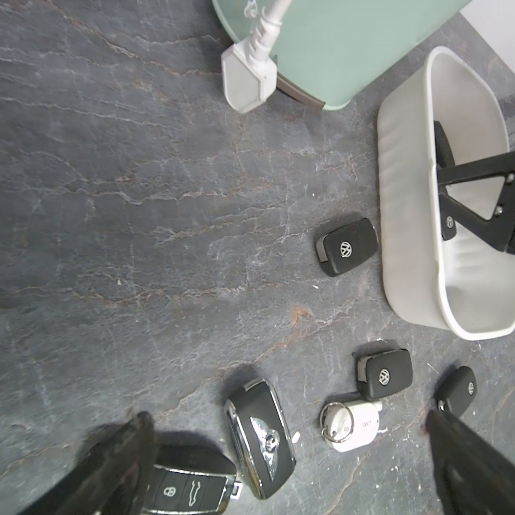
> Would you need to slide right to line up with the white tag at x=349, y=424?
yes
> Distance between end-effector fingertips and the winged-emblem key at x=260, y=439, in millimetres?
Distance is 95 mm.
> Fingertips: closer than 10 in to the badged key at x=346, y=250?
yes
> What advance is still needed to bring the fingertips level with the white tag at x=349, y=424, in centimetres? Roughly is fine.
8 cm more.
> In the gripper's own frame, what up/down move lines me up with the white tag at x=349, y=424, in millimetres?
Go 117 mm down.
